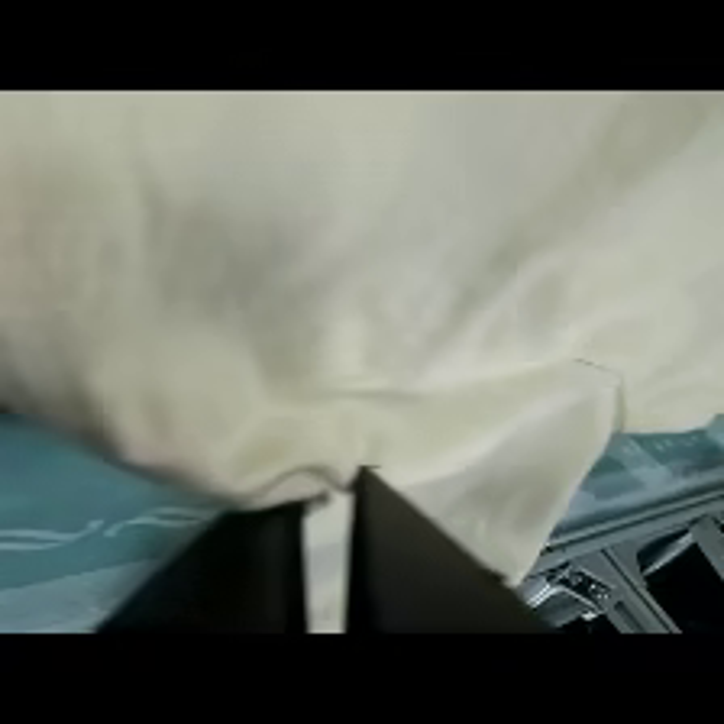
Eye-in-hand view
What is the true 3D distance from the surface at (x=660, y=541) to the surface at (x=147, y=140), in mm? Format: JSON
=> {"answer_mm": 590}
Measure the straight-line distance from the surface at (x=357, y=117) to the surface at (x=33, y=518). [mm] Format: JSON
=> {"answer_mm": 102}
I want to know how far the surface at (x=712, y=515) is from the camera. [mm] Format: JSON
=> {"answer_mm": 551}
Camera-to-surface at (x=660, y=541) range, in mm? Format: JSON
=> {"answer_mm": 603}
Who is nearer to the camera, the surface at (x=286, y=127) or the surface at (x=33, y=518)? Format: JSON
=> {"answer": "surface at (x=286, y=127)"}
